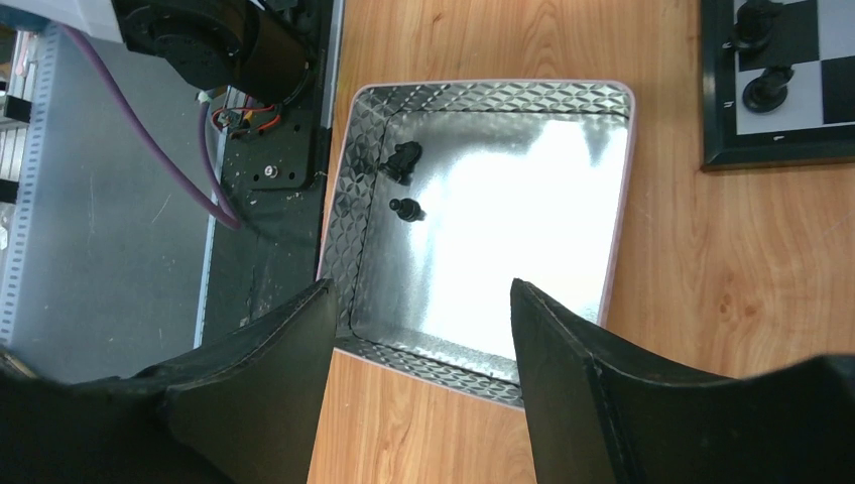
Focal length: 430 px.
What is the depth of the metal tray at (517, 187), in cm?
25.1
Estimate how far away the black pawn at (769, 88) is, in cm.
18.9
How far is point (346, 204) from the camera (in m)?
0.295
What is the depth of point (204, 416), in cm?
6.1
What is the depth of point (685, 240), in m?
0.236
